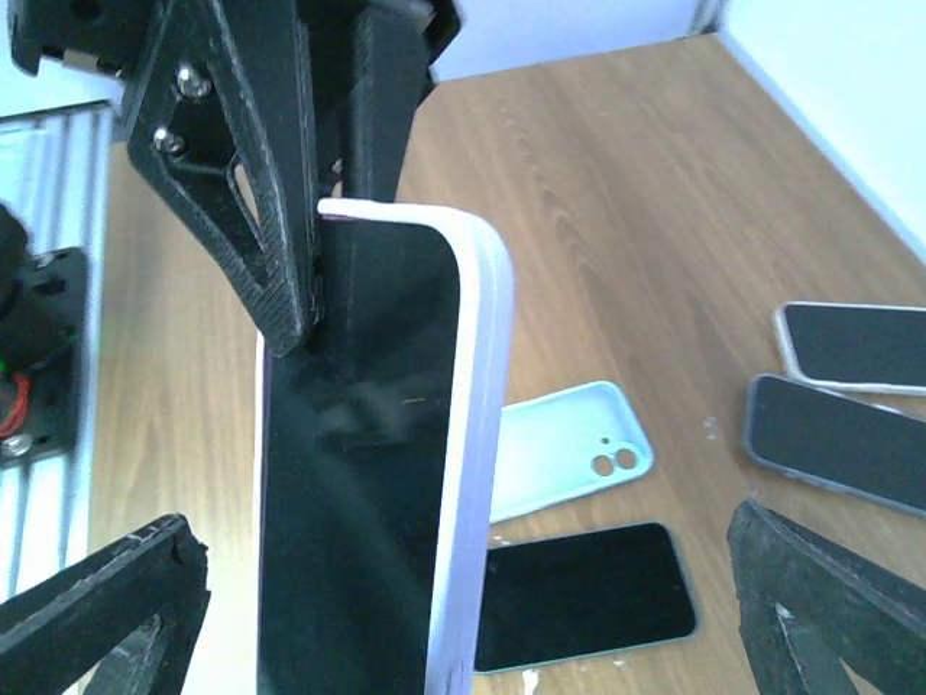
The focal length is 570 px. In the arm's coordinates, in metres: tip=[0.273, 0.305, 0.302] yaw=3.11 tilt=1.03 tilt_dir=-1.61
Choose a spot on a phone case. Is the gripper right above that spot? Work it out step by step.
Phone case: at (554, 435)
Going straight down, the gripper lands at: (468, 546)
Gap right in the picture ≈ 0.065 m
Gap up in the picture ≈ 0.144 m
Picture right, in the arm's axes = (cos(yaw), sin(yaw)) = (cos(3.11), sin(3.11)) = (-1.000, 0.032)
Picture up, in the arm's axes = (-sin(yaw), cos(yaw)) = (-0.032, -1.000)
Move = gap right × picture right + gap up × picture up = 0.065 × (-1.000, 0.032) + 0.144 × (-0.032, -1.000) = (-0.070, -0.142) m
Goal = tip + move = (0.273, 0.305) + (-0.070, -0.142) = (0.203, 0.163) m
Distance to move = √((-0.070)² + (-0.142)²) = 0.158 m
Lined up (within 0.02 m)? 0.158 ≥ 0.02, so no
